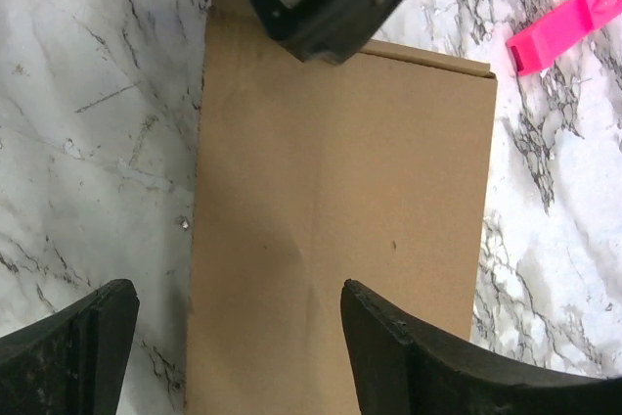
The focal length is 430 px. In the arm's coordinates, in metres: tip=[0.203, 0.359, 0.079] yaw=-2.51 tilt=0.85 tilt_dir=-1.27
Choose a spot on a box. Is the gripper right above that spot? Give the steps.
Box: pixel (342, 158)
Spot straight below the gripper: (226, 281)
Offset right in the picture: about 0.047 m
Offset up in the picture: about 0.047 m
Picture right, in the arm's axes = (cos(yaw), sin(yaw)) = (cos(-2.51), sin(-2.51)) = (-0.807, -0.590)
Picture up, in the arm's axes = (-sin(yaw), cos(yaw)) = (0.590, -0.807)
Move = offset right * picture right + offset up * picture up = 0.047 * (-0.807, -0.590) + 0.047 * (0.590, -0.807) = (-0.010, -0.066) m
New position = tip + move = (0.203, 0.359) + (-0.010, -0.066) = (0.193, 0.293) m
Distance to move = sqrt((-0.010)^2 + (-0.066)^2) = 0.067 m
Lined up (within 0.02 m)? 0.067 >= 0.02, so no
